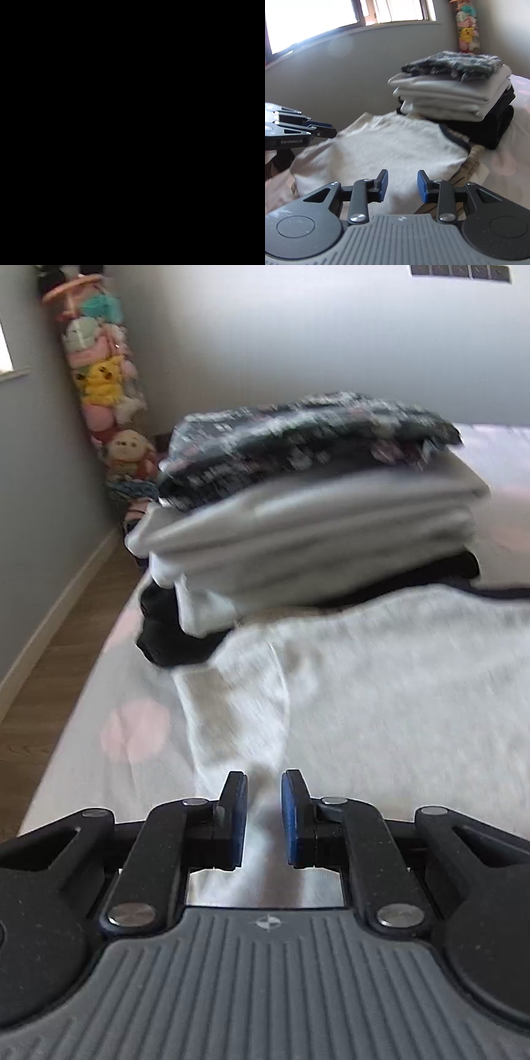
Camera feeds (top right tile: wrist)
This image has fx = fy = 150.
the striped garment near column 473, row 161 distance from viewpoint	231 millimetres.
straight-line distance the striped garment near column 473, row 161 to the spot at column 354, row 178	188 millimetres.
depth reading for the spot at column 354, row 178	193 millimetres.
